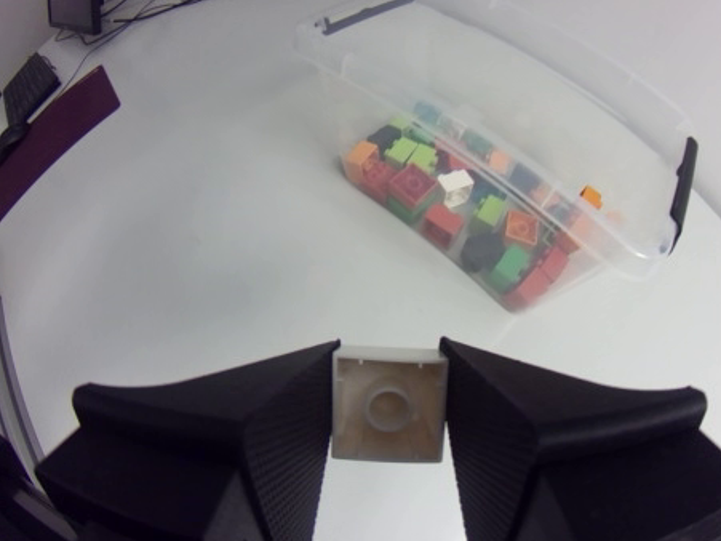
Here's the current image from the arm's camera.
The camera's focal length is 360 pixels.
Q1. Not the pixel distance, the real one: how far is point (135, 325) from point (587, 301)?
A1. 451 millimeters

Q2. Hey, which is nearer the camera, point (521, 319) or point (278, 31)?
A2. point (521, 319)

Q3. Estimate how far from the lens point (218, 400) is.
A3. 52 millimeters

Q4. Camera-to-point (286, 340) range?
A4. 305 millimeters

Q5. Looking at this photo, what's the depth of point (135, 325)?
A5. 312 millimeters

